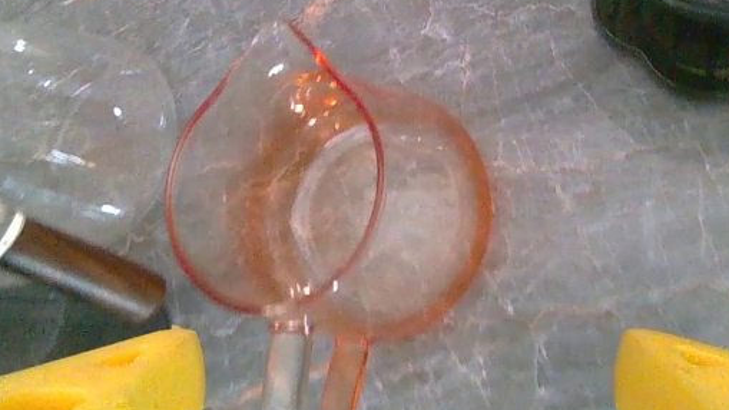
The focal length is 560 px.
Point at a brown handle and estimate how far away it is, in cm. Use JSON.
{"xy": [46, 254], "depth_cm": 20.4}
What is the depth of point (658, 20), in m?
0.208
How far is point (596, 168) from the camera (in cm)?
21.7
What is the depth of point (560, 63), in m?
0.231
